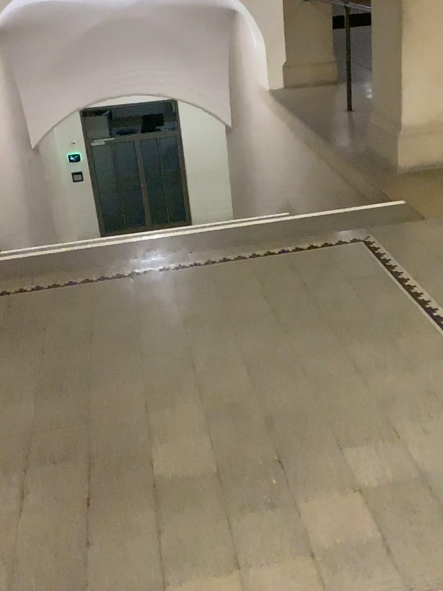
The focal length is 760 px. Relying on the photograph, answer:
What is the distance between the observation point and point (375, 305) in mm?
3306

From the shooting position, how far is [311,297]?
3444 mm

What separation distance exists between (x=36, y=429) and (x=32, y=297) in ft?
3.82

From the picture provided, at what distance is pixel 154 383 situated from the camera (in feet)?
9.58

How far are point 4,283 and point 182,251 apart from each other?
916 mm

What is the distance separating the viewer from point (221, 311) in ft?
11.2

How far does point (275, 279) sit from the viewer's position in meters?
3.65

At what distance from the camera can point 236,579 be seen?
6.64 feet

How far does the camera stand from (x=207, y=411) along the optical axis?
2717 mm

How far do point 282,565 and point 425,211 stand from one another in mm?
2664

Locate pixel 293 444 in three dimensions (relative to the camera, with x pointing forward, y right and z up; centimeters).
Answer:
(250, 23, -48)

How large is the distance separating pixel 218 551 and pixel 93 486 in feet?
1.63

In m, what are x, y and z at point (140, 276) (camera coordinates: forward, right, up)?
(3.84, -0.41, 0.10)

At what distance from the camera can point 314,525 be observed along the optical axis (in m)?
2.15

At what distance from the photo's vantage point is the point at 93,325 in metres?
3.41

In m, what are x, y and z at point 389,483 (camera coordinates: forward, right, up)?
(2.28, 0.50, -0.56)
